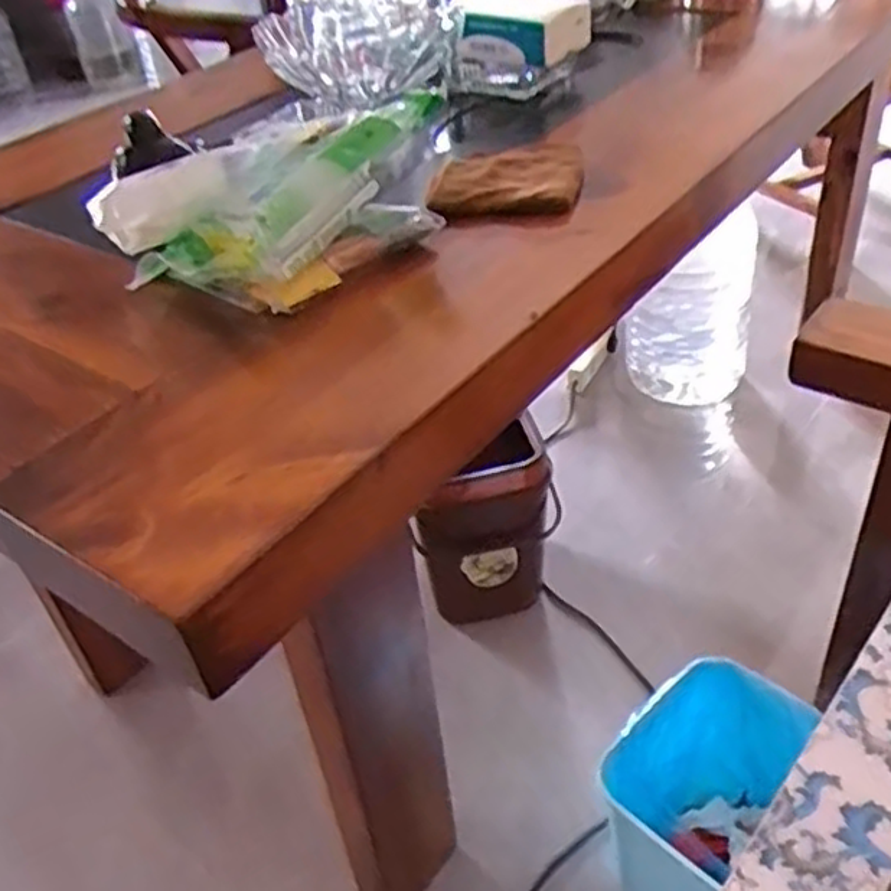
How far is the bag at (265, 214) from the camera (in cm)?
71.9
